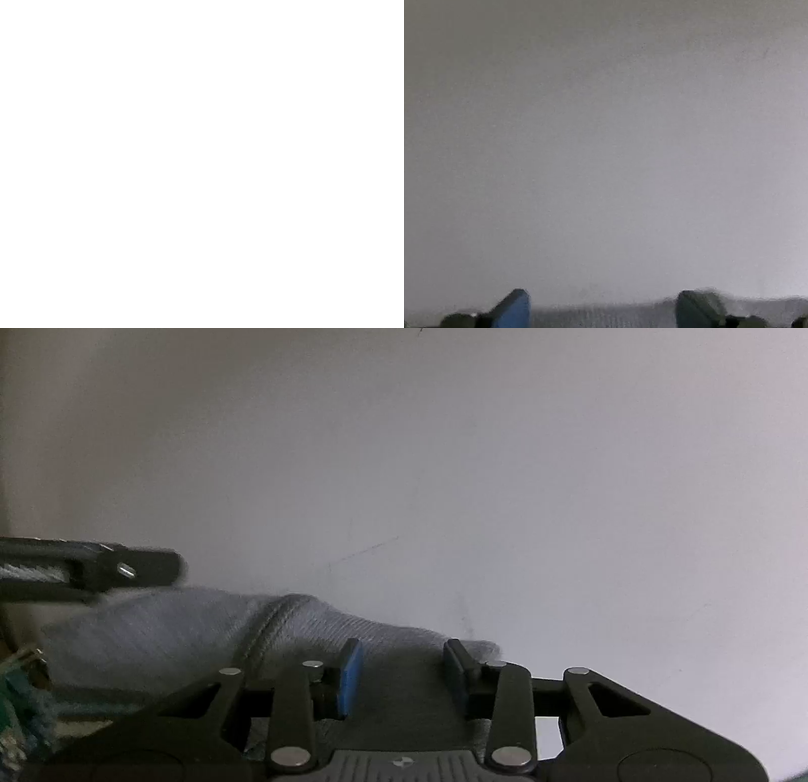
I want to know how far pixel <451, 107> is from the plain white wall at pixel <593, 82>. 116mm
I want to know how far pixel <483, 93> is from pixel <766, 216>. 277mm
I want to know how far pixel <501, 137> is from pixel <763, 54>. 237mm
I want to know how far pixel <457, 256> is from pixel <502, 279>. 46mm
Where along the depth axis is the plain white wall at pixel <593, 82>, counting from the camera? 281mm
